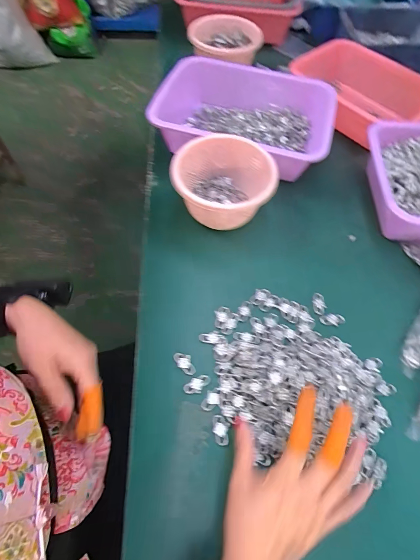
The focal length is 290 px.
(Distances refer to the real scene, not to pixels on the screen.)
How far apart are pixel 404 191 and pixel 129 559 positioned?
0.598m

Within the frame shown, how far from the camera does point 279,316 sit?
1.348 feet

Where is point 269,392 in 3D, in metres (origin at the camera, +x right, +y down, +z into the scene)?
(0.069, 0.132, 0.342)

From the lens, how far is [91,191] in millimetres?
1460

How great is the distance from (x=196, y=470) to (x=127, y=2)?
2.403 m

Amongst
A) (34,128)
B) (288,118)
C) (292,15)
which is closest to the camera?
(288,118)

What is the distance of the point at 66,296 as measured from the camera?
1.246 ft

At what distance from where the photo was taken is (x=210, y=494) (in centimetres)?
31.5

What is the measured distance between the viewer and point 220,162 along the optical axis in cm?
48.2

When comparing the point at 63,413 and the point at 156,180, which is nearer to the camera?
the point at 63,413

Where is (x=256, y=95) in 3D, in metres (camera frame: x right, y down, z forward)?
(0.096, -0.377, 0.598)

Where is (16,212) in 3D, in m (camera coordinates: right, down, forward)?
(-0.918, -0.318, 1.386)

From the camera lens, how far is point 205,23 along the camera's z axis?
60.4 centimetres

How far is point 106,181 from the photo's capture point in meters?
1.496

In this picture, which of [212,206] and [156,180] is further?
[156,180]

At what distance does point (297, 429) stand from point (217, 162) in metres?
0.400

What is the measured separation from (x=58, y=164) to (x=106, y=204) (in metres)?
0.396

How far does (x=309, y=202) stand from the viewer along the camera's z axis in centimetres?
51.5

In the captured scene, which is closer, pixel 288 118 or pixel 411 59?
pixel 288 118

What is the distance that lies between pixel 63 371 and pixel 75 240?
1146 mm

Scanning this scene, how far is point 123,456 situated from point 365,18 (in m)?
1.114

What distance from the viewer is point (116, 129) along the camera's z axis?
1.639m

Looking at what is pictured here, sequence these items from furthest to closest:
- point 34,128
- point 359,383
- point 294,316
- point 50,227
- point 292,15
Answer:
point 34,128, point 50,227, point 292,15, point 294,316, point 359,383
